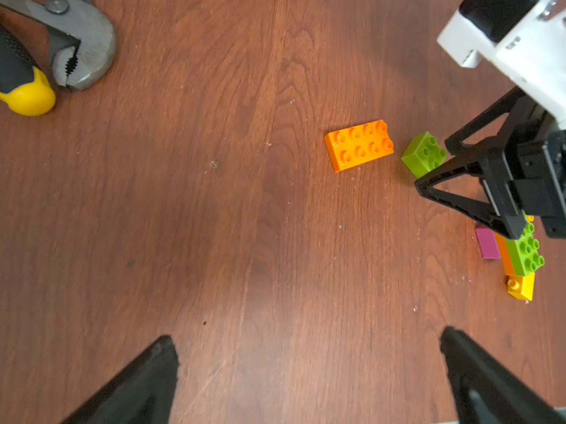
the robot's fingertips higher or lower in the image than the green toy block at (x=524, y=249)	lower
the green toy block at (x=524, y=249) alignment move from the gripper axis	22.1 centimeters to the right, 10.0 centimeters down
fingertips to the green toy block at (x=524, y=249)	29.5 centimeters
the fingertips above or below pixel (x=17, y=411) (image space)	above
